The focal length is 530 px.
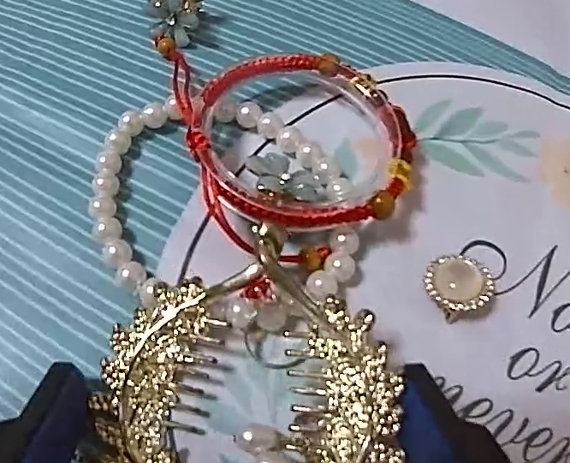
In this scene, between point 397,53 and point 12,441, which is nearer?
point 12,441

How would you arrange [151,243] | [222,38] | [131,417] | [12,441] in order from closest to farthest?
[12,441], [131,417], [151,243], [222,38]

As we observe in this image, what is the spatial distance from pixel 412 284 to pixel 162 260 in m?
0.07

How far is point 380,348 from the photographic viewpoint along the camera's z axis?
11.9 centimetres

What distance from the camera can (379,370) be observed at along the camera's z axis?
116mm

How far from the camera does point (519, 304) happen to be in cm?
13.8

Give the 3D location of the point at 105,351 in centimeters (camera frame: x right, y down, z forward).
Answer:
(-4.4, 3.0, 12.3)

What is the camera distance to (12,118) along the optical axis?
0.499 ft

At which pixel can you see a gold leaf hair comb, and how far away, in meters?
[246,432], 0.115 meters

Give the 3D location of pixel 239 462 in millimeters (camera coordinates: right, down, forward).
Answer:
(-10, 54, 114)

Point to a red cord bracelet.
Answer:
[305,150]

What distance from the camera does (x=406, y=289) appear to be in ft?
0.45

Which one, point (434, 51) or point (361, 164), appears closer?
point (361, 164)

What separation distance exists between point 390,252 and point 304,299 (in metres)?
0.03

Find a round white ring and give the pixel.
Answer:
[460,287]

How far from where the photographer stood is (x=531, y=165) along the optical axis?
159mm

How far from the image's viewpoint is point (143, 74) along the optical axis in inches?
6.39

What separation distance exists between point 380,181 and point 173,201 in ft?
0.20

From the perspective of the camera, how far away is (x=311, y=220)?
13.4 centimetres

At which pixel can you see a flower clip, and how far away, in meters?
(181, 13), 0.161 meters

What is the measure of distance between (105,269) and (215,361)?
0.04 meters

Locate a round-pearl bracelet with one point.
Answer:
[106, 202]
